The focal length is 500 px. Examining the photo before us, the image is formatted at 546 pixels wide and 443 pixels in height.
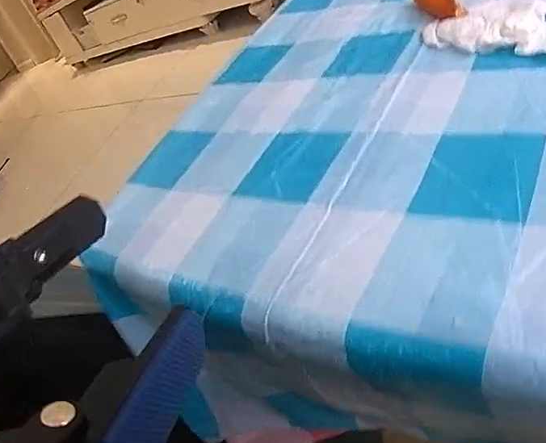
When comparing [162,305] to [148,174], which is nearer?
[162,305]

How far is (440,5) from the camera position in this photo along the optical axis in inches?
11.96

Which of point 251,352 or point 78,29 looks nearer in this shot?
point 251,352

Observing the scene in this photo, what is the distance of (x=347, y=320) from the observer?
0.184 metres

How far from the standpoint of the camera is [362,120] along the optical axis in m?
0.269

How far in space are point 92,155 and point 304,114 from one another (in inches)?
59.85

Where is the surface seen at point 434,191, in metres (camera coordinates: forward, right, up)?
(0.208, 0.070, 0.013)

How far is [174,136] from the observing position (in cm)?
36.3

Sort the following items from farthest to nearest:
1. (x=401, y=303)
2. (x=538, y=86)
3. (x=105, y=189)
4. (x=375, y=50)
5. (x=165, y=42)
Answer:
(x=165, y=42)
(x=105, y=189)
(x=375, y=50)
(x=538, y=86)
(x=401, y=303)

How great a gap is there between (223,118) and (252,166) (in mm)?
76

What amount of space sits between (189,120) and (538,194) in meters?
0.265

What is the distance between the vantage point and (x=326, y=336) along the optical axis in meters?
0.188

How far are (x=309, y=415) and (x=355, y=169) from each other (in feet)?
0.560

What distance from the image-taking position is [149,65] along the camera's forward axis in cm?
198.8

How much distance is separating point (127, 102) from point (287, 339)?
5.906 ft

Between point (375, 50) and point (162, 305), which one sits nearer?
point (162, 305)

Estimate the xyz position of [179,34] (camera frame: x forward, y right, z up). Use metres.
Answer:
(2.082, -0.441, 0.813)

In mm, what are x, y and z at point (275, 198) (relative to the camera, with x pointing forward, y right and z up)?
(257, 1, 12)

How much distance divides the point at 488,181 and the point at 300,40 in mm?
238

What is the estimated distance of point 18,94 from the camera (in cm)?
324.4

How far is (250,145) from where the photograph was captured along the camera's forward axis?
30.5 centimetres

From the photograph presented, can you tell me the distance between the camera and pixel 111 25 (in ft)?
6.972

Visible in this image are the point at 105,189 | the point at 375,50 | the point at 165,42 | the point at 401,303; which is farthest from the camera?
the point at 165,42
